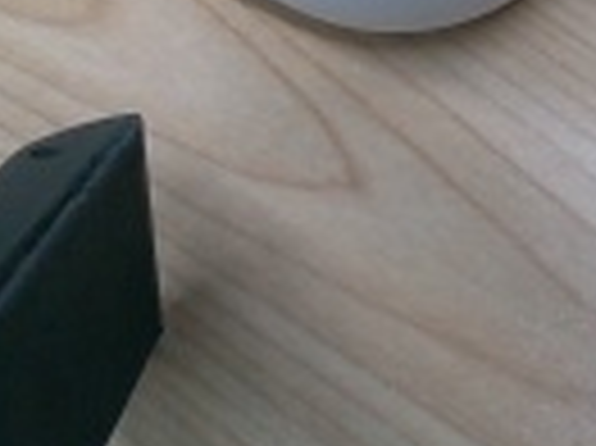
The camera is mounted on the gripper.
[INFO] distance camera to the spot at (166,15): 123 millimeters
[INFO] dist the spot at (84,425) to the spot at (584,275): 54 millimeters
[INFO] the spot at (411,343) camera range: 104 millimeters
[INFO] z offset the spot at (489,120) from the spot at (84,425): 34 millimeters
[INFO] depth to the spot at (584,275): 105 millimeters
